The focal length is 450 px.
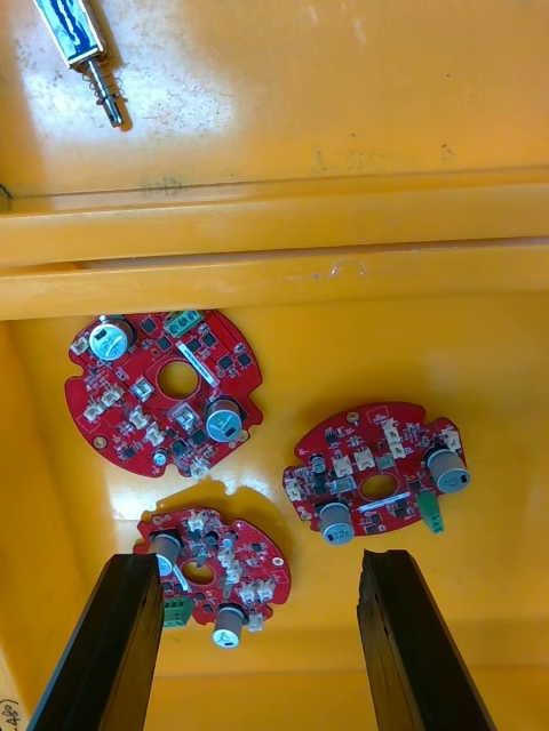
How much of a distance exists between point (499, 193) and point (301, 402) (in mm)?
130

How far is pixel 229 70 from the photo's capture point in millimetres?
174

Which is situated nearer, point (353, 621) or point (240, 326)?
point (240, 326)

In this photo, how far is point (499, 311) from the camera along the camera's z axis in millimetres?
207

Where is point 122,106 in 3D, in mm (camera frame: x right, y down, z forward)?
(-57, -100, 179)

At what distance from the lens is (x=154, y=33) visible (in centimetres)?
17.0

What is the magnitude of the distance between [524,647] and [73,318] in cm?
34.0

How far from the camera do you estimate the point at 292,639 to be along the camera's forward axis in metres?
0.287

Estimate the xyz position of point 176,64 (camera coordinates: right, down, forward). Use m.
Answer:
(-0.034, -0.113, 0.173)

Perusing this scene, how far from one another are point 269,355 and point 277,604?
16.5 centimetres

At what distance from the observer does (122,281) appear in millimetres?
139

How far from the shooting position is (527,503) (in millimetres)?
246

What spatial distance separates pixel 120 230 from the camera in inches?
5.24

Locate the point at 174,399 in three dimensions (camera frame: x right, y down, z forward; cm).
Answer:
(-4.3, 2.2, 21.7)

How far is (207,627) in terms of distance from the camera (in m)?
0.283

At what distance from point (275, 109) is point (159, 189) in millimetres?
57

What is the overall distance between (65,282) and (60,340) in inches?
3.38

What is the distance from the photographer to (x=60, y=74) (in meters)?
0.175

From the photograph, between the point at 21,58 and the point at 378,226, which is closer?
the point at 378,226

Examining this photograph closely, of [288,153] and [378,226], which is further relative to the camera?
[288,153]

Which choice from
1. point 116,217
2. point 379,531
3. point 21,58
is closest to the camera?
point 116,217

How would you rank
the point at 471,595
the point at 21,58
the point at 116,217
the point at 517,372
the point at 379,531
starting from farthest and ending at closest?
the point at 471,595 → the point at 379,531 → the point at 517,372 → the point at 21,58 → the point at 116,217

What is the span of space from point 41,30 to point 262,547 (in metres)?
0.253
